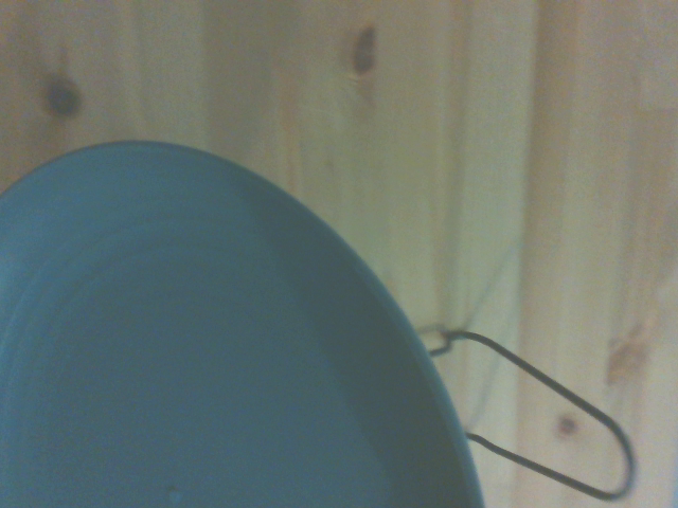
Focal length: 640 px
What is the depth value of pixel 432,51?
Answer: 362 mm
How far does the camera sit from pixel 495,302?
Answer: 411 mm
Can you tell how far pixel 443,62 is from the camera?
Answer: 366 mm
